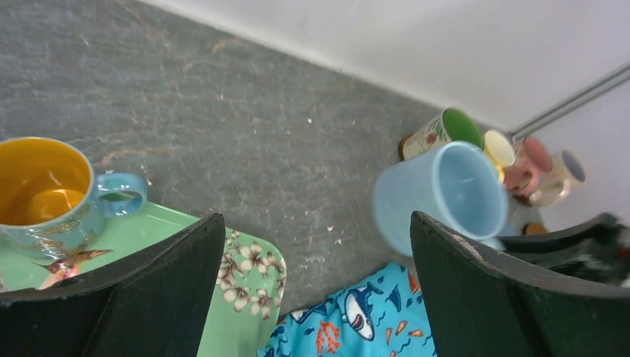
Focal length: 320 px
[INFO] point (x=593, y=230) camera depth: 235 mm
[INFO] point (x=525, y=167) / point (x=604, y=288) distance: 694 mm
[INFO] point (x=208, y=139) depth value: 480 mm
[INFO] distance point (x=208, y=139) to point (x=593, y=230): 455 mm
[INFO] depth at point (x=525, y=167): 651 mm
[INFO] point (x=359, y=123) distance from lens: 643 mm
[INFO] point (x=482, y=177) depth estimate: 317 mm
